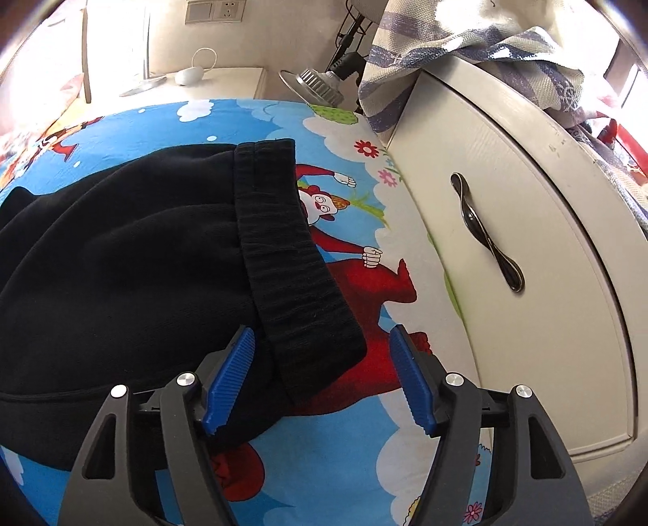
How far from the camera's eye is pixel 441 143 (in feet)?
0.741

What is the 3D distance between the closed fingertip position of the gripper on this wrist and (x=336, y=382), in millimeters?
44

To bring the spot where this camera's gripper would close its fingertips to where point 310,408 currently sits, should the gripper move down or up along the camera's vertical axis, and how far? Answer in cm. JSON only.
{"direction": "down", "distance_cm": 5.0}

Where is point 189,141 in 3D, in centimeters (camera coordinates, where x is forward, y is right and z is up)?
(24.1, -16.5, 15.4)

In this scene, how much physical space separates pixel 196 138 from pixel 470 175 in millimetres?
308

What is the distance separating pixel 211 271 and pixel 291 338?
57mm

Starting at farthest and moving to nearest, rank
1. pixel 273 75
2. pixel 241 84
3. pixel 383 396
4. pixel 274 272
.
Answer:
pixel 273 75, pixel 241 84, pixel 383 396, pixel 274 272

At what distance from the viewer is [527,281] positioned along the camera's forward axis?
141 mm

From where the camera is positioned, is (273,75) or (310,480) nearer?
(310,480)

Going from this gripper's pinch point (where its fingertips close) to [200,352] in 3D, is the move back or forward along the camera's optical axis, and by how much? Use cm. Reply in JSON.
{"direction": "back", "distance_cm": 2.2}

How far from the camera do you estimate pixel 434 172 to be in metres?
0.244

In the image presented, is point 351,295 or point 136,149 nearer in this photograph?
point 351,295

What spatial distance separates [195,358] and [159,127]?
1.062 feet

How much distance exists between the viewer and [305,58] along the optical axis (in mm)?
557

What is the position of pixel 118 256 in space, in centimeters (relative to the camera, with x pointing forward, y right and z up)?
(10.9, -12.2, 0.7)

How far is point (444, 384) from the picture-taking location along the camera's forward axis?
69 mm

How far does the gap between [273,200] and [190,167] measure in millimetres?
69

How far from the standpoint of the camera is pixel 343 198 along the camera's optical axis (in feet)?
0.794

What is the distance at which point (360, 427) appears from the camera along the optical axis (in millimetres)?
136

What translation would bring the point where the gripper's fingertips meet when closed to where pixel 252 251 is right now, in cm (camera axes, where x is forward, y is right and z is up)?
(0.3, -4.1, 4.5)

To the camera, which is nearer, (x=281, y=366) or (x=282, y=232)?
(x=281, y=366)

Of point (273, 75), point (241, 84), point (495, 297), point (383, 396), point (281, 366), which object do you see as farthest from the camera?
point (273, 75)

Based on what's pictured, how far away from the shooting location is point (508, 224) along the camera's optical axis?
6.18 inches

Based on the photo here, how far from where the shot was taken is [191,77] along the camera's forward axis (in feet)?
1.324

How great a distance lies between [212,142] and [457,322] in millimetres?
327

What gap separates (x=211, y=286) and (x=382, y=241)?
6.15 inches

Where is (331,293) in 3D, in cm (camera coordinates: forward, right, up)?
(13.4, 0.3, -1.4)
